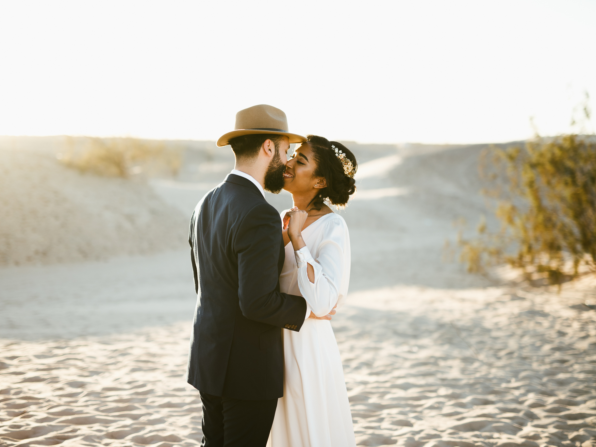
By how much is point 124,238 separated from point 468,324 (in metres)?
14.7

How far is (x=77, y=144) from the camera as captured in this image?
33347 mm

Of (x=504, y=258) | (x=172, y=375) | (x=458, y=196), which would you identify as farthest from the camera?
(x=458, y=196)

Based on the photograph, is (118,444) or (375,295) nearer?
(118,444)

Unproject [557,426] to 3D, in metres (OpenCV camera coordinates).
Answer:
(2.45, 1.92, 4.09)

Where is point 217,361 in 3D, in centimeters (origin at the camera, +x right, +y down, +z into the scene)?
(-39, 67, 204)

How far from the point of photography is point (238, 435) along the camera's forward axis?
205 cm

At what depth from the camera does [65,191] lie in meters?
19.4

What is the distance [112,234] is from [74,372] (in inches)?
534

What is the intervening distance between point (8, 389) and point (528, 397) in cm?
577

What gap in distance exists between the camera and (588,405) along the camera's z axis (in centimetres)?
456

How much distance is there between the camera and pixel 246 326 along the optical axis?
6.69ft

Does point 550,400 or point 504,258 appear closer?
point 550,400

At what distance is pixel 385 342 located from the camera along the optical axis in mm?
6980

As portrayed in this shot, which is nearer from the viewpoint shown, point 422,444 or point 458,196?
point 422,444

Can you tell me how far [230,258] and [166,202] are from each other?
23.1 meters

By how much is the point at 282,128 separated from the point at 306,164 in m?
0.41

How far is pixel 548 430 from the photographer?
402 centimetres

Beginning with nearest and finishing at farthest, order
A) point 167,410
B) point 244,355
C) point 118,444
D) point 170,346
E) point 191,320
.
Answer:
point 244,355
point 118,444
point 167,410
point 170,346
point 191,320

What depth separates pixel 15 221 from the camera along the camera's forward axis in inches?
625

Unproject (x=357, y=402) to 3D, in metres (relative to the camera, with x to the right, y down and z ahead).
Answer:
(0.66, 1.98, 4.74)

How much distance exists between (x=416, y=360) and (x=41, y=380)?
4885mm

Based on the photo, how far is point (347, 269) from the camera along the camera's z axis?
98.5 inches
